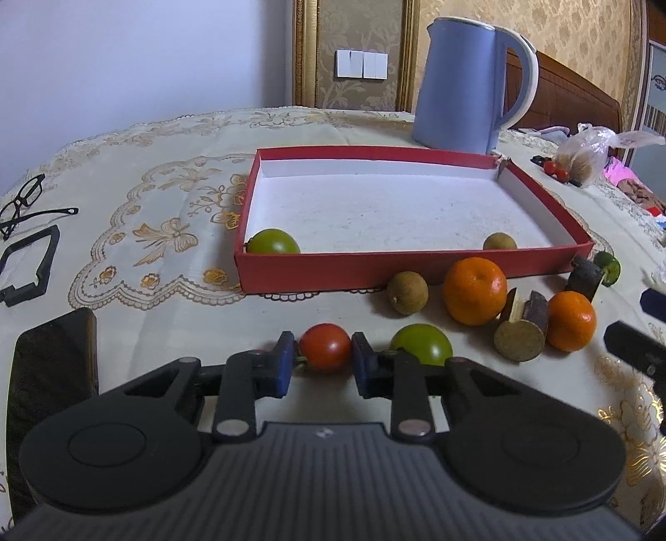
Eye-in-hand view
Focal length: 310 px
1. The red tomato at [325, 346] or the bench at [166, 325], which one's closer?
the red tomato
2. The red box at [416, 261] or pixel [250, 59], which one's closer?
the red box at [416, 261]
3. Pixel [495, 171] or pixel [237, 66], which one's closer?
pixel [495, 171]
4. Pixel [111, 80] or pixel [527, 103], which one's closer?
pixel [527, 103]
5. Pixel [335, 335] or pixel [570, 119], which one's closer?
pixel [335, 335]
6. Checking: how far is pixel [527, 103] from the bench at [166, 325]? Use centimetres.
51.8 centimetres
